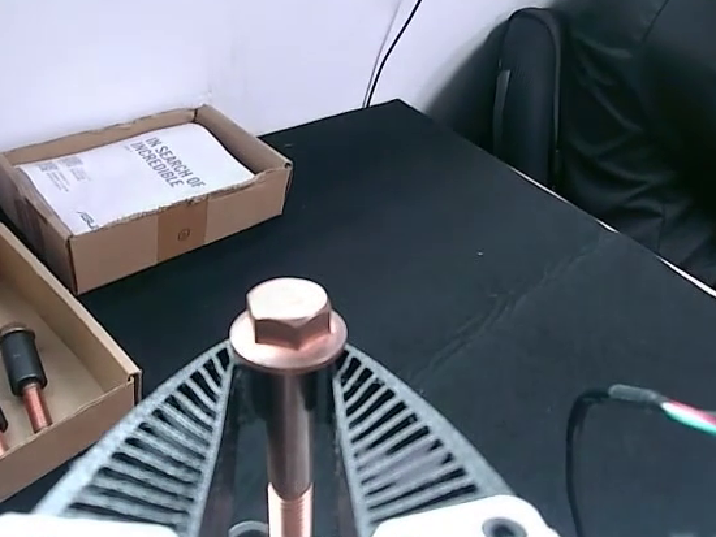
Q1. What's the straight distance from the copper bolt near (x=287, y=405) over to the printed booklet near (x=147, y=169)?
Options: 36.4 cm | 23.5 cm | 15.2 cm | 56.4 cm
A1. 36.4 cm

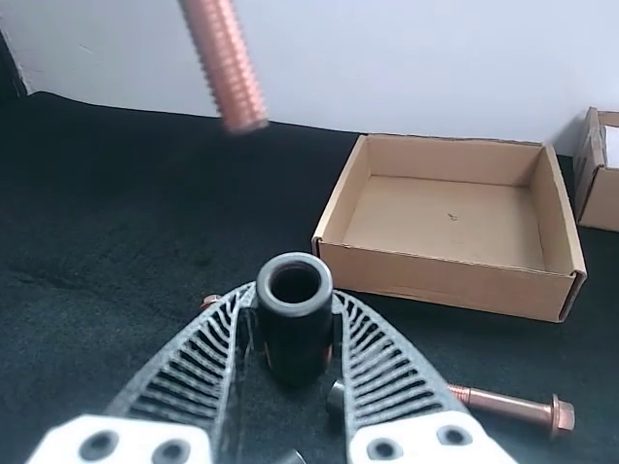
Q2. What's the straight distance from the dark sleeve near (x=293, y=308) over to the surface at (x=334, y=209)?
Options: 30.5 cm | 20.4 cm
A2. 20.4 cm

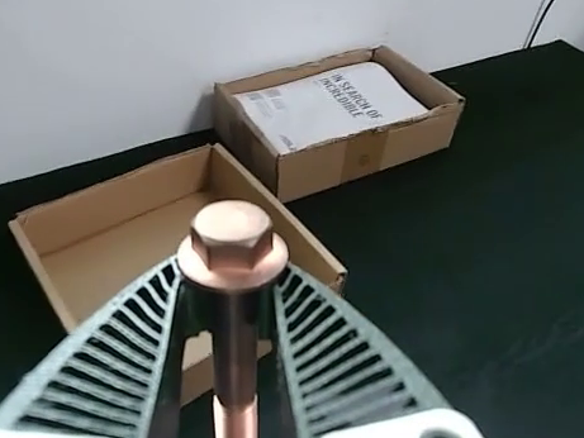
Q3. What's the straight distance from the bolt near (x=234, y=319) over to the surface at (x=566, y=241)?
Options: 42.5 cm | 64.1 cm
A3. 42.5 cm

